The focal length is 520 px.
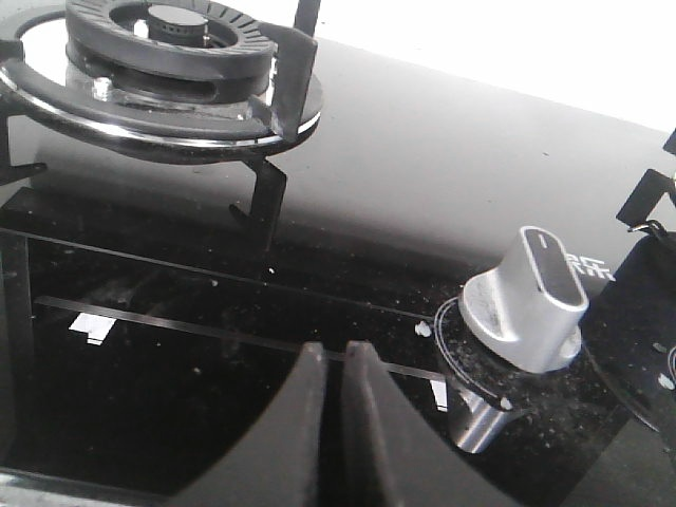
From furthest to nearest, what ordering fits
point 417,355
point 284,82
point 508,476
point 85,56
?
point 85,56 > point 284,82 > point 417,355 > point 508,476

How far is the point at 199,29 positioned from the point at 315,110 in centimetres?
7.9

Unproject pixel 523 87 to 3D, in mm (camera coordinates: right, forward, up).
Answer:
(206, 583, 161)

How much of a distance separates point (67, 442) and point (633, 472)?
0.525ft

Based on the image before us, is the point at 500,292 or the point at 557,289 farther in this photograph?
the point at 500,292

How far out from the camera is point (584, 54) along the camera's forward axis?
565 mm

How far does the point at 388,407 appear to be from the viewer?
8.0 centimetres

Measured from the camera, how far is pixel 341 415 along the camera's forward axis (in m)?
0.10

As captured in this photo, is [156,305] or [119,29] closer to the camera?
[156,305]

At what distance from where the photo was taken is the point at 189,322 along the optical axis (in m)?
0.16

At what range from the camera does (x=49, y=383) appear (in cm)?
13.6

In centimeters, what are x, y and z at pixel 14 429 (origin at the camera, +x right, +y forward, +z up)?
(-7.7, 12.4, -4.7)

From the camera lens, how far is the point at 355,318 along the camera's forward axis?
0.18 meters

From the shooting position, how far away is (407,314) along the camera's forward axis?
0.631 ft

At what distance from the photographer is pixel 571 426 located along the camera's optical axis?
169 millimetres

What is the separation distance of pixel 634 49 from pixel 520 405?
532 mm

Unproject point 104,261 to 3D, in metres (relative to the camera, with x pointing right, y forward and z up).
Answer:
(-0.079, 0.176, -0.010)

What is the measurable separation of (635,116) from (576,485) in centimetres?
56.7

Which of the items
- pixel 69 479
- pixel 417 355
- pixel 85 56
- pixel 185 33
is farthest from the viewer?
pixel 185 33

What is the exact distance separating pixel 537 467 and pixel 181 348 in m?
0.11

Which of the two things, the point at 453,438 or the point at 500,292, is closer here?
the point at 453,438

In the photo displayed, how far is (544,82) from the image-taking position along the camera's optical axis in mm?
582

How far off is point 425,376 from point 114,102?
0.19 meters
